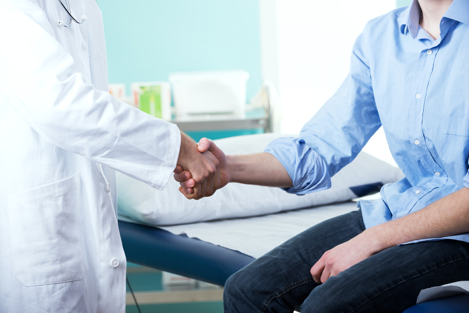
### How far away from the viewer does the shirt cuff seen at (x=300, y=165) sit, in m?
1.32 m

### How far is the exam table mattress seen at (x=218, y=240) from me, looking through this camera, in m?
1.49 m

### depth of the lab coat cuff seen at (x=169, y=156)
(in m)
1.18 m

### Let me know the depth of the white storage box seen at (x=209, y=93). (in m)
2.32 m

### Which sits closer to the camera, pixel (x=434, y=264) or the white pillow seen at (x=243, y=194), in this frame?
Pixel (x=434, y=264)

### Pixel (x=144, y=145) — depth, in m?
1.15 m

